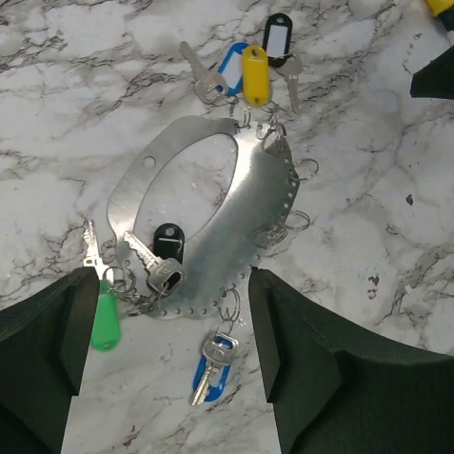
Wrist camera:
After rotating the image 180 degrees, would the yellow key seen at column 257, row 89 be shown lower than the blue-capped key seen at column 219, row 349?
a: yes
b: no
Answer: a
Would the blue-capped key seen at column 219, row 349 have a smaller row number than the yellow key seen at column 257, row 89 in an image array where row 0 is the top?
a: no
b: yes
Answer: a
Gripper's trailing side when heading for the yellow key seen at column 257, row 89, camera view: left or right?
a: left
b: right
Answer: a
